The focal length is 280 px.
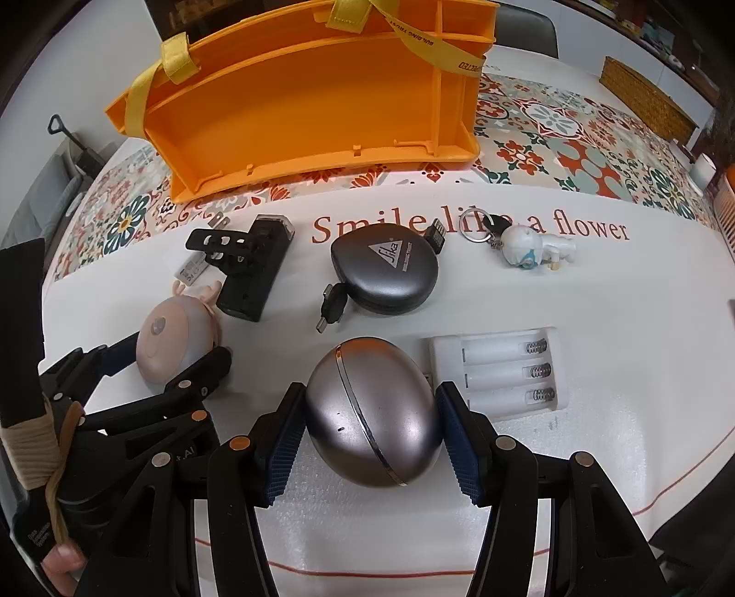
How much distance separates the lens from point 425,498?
0.126m

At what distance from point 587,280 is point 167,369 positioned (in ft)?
0.929

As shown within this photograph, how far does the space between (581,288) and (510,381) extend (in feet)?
0.301

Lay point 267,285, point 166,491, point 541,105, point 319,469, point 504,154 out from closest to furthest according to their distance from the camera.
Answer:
point 166,491 → point 319,469 → point 267,285 → point 504,154 → point 541,105

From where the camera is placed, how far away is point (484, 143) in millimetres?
219

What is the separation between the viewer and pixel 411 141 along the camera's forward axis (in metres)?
0.193

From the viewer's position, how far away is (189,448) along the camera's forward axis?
0.297 ft

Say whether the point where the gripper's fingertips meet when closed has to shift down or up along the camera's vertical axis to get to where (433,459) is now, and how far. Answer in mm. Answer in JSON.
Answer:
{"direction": "down", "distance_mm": 18}

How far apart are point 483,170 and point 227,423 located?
0.270 m

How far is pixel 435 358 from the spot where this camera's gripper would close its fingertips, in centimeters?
3.6

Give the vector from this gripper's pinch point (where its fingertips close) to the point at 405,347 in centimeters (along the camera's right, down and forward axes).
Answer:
(1.8, -1.9, 2.8)

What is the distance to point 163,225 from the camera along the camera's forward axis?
0.747 feet

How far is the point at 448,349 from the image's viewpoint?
0.139 metres

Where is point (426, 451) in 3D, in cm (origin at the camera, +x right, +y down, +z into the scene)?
(2.0, 4.9, 9.4)

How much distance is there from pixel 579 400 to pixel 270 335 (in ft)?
0.645

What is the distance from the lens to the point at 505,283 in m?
0.165

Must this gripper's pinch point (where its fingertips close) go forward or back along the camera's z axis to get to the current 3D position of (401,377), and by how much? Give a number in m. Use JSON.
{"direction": "back", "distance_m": 0.027}

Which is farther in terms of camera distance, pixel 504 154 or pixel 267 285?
pixel 504 154

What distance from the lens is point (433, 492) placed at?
126mm

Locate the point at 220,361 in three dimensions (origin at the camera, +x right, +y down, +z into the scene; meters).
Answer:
(-0.091, 0.027, 0.152)

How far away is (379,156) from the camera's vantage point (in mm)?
197

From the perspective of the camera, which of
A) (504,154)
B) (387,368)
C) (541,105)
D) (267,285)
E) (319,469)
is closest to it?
(387,368)

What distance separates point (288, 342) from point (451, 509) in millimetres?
134

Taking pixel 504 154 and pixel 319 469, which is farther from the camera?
pixel 504 154

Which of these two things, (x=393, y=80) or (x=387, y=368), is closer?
(x=387, y=368)

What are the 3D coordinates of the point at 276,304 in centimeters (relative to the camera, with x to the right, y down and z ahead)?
(-6.1, -0.8, 17.6)

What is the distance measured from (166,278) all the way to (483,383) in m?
0.256
